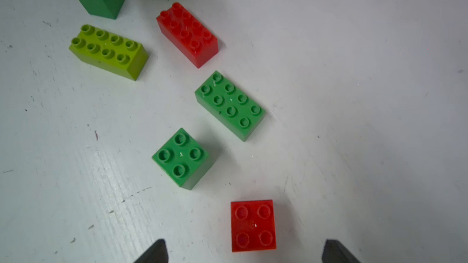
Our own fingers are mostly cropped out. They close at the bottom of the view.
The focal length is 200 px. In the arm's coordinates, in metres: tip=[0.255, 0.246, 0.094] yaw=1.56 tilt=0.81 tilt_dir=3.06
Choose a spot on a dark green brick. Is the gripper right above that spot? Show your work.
Dark green brick: at (222, 98)
Spot straight below the gripper: (238, 239)
Offset right in the picture ≈ -0.017 m
Offset up in the picture ≈ 0.113 m
Picture right, in the arm's axes = (cos(yaw), sin(yaw)) = (cos(1.56), sin(1.56)) = (0.011, 1.000)
Picture up, in the arm's axes = (-sin(yaw), cos(yaw)) = (-1.000, 0.011)
Move = offset right × picture right + offset up × picture up = -0.017 × (0.011, 1.000) + 0.113 × (-1.000, 0.011) = (-0.113, -0.016) m
Goal = tip + move = (0.255, 0.246) + (-0.113, -0.016) = (0.142, 0.230) m
Length of the move = √((-0.113)² + (-0.016)²) = 0.114 m
Lined up (within 0.02 m)? 0.114 ≥ 0.02, so no
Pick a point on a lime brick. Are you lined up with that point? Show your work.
Lime brick: at (111, 52)
Spot straight below the gripper: (238, 239)
Offset right in the picture ≈ -0.128 m
Offset up in the picture ≈ 0.155 m
Picture right, in the arm's axes = (cos(yaw), sin(yaw)) = (cos(1.56), sin(1.56)) = (0.011, 1.000)
Picture up, in the arm's axes = (-sin(yaw), cos(yaw)) = (-1.000, 0.011)
Move = offset right × picture right + offset up × picture up = -0.128 × (0.011, 1.000) + 0.155 × (-1.000, 0.011) = (-0.156, -0.126) m
Goal = tip + move = (0.255, 0.246) + (-0.156, -0.126) = (0.099, 0.120) m
Length of the move = √((-0.156)² + (-0.126)²) = 0.201 m
Lined up (within 0.02 m)? 0.201 ≥ 0.02, so no
